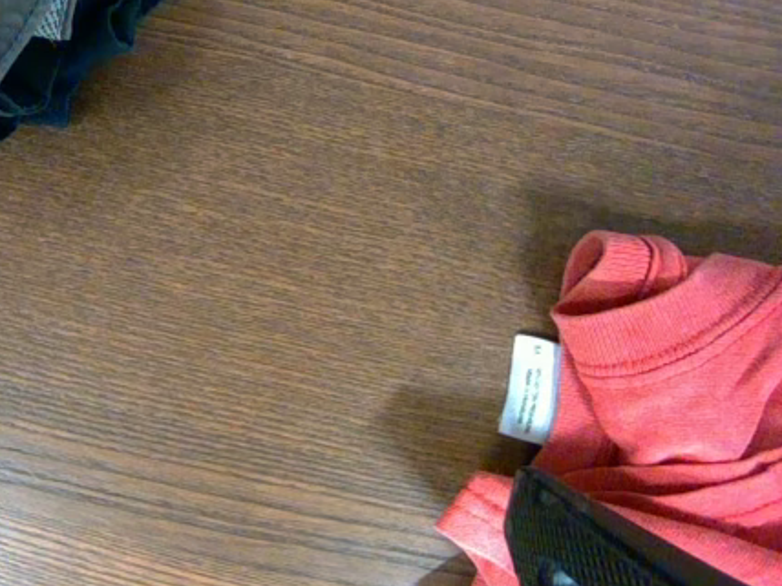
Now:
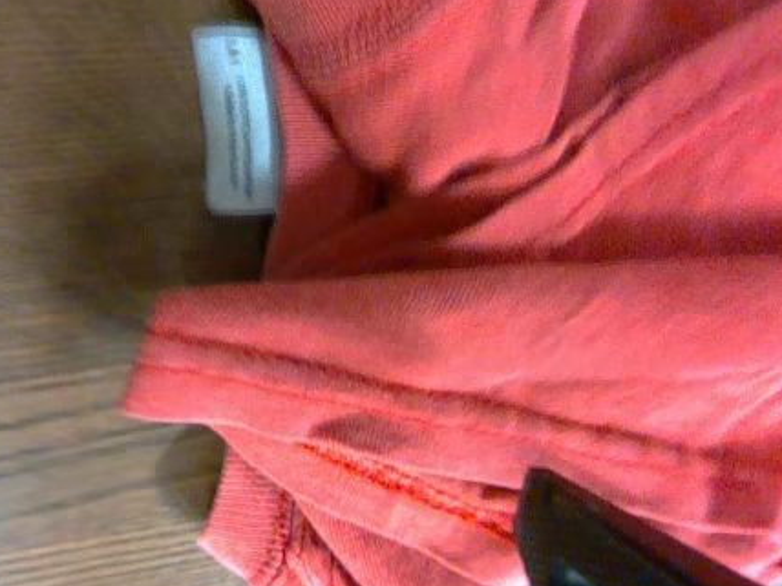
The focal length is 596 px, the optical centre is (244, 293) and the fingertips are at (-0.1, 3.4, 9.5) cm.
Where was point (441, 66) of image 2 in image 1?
[672, 397]
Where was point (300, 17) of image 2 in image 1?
[586, 348]
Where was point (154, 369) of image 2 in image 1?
[463, 510]
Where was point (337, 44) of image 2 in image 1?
[607, 369]
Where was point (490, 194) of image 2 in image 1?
[692, 479]
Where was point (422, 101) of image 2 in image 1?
[656, 413]
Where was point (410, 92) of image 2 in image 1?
[648, 406]
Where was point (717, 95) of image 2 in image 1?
out of view
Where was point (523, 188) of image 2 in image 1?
[718, 483]
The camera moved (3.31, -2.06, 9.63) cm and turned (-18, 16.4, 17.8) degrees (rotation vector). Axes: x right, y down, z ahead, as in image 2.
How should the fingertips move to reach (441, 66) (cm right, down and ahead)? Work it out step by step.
In image 1: (672, 397)
Lens distortion: small
With the camera's turn undone = (672, 397) rotated by (18, -16.4, -17.8) degrees = (443, 113)
Parallax in y = 113 - 66 = 47 px
Pixels from centre = 113 - 293 = -180 px
Depth = (focal length * move down - pixels from centre * move ahead) / parallax = (596 * (-2.06) - (-180) * 9.63) / 47 = (-1227.76 - (-1733.4)) / 47 = 505.64 / 47 = 10.8 cm
Right of the camera = (x - centre x) * depth / focal length = (441 - 244) * 10.8 / 596 = 3.6 cm
Down from the camera = (y - centre y) * depth / focal length = (66 - 293) * 10.8 / 596 = -4.1 cm
Offset = (right, down, depth) - fingertips = (3.6, -4.1, 10.8) - (-0.1, 3.4, 9.5) = (3.7, -7.5, 1.3) cm
Is that point where the fingertips would close? no
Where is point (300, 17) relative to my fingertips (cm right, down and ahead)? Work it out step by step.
In image 1: (586, 348)
Lens distortion: small
With the camera's turn undone = (586, 348) rotated by (18, -16.4, -17.8) degrees = (370, 88)
Parallax in y = 88 - 17 = 71 px
Pixels from centre = 88 - 293 = -205 px
Depth = (focal length * move down - pixels from centre * move ahead) / parallax = (596 * (-2.06) - (-205) * 9.63) / 71 = (-1227.76 - (-1974.15)) / 71 = 746.39 / 71 = 10.5 cm
Right of the camera = (x - centre x) * depth / focal length = (300 - 244) * 10.5 / 596 = 1.0 cm
Down from the camera = (y - centre y) * depth / focal length = (17 - 293) * 10.5 / 596 = -4.9 cm
Offset = (right, down, depth) - fingertips = (1.0, -4.9, 10.5) - (-0.1, 3.4, 9.5) = (1.1, -8.3, 1.0) cm
Is that point where the fingertips would close? no
